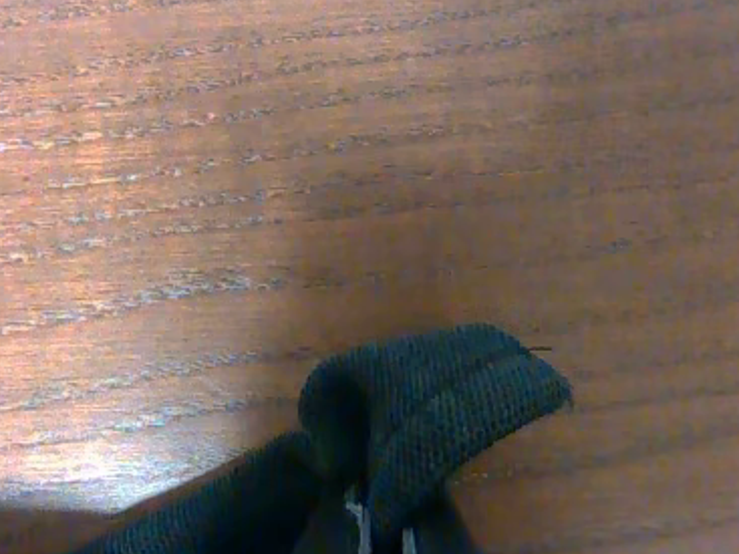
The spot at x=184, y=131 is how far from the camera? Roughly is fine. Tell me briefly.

About 10 cm.

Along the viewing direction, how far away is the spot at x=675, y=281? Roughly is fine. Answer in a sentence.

The spot at x=675, y=281 sits about 10 cm away.

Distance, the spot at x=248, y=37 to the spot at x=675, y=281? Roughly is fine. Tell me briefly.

Somewhere around 8 cm.

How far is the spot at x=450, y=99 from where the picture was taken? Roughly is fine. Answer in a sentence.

The spot at x=450, y=99 sits about 10 cm away.

